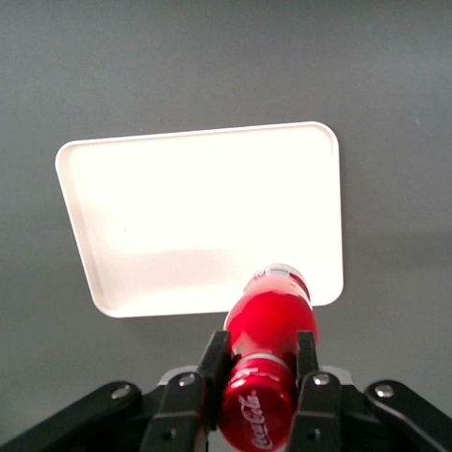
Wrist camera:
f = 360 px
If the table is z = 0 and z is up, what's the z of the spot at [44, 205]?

Around 0.000 metres

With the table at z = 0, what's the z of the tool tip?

Around 0.364 metres

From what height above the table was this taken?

Around 0.494 metres

